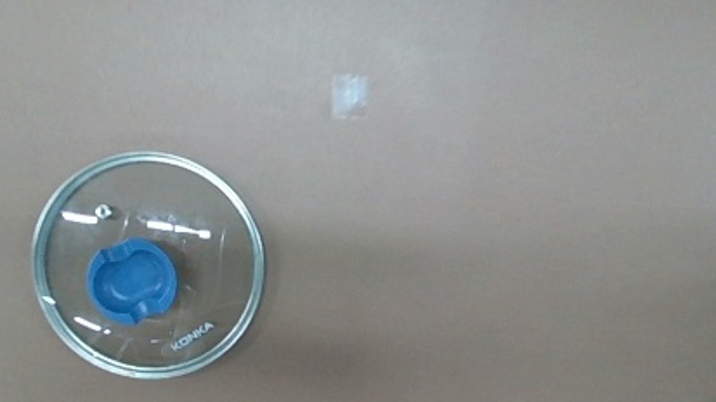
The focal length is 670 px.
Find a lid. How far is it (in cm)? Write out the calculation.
Position in the image: (148, 285)
Edge pixels: (33, 265), (262, 265)
Size in the image = 262 - 33 = 229 px
Actual size: about 17.2 cm
Distance = focal length * actual size / size in the image = 670 * 17.2 / 229 = 50.3 cm
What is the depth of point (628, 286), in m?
0.51
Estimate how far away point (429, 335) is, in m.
0.52
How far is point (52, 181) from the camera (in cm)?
49.8
